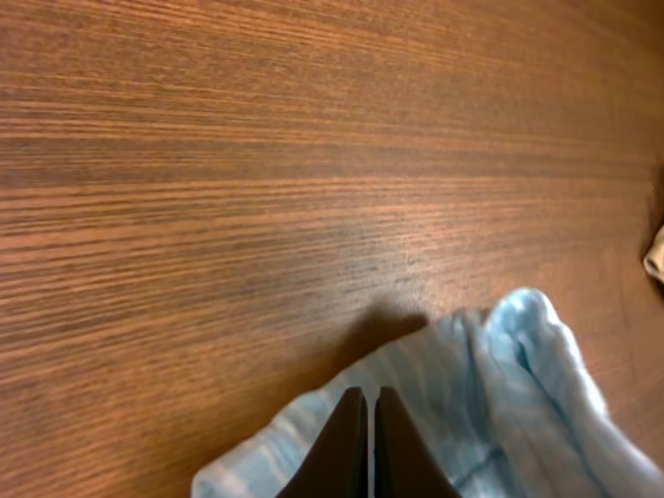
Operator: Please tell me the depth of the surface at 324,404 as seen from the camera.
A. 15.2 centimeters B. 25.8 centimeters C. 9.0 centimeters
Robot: A
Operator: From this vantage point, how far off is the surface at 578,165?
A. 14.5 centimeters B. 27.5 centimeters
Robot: B
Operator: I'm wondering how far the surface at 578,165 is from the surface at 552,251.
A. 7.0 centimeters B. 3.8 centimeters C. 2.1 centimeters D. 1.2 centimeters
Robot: A
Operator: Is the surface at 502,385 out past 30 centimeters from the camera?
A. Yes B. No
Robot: B
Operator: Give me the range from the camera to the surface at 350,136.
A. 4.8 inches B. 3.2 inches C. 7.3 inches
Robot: C
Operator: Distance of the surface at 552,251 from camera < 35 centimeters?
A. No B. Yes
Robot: B
